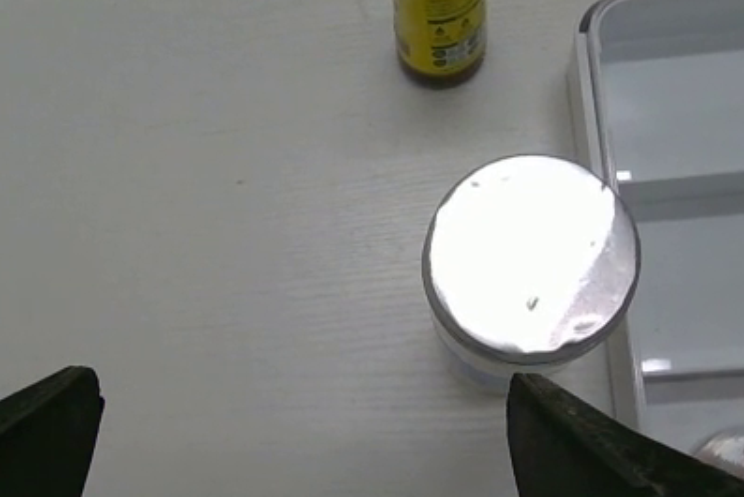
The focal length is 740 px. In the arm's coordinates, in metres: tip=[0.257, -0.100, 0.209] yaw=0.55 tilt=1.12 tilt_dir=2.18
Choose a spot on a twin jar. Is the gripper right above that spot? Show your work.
Twin jar: at (527, 263)
Where the gripper would land: (370, 437)
Error right in the picture ≈ 0.054 m
Error up in the picture ≈ 0.038 m
Picture right, in the arm's axes = (cos(yaw), sin(yaw)) = (cos(0.55), sin(0.55)) = (0.853, 0.523)
Picture up, in the arm's axes = (-sin(yaw), cos(yaw)) = (-0.523, 0.853)
Move = error right × picture right + error up × picture up = 0.054 × (0.853, 0.523) + 0.038 × (-0.523, 0.853) = (0.026, 0.061) m
Goal = tip + move = (0.257, -0.100) + (0.026, 0.061) = (0.283, -0.039) m
Length of the move = √(0.026² + 0.061²) = 0.066 m
Lined up (within 0.02 m)? 0.066 ≥ 0.02, so no
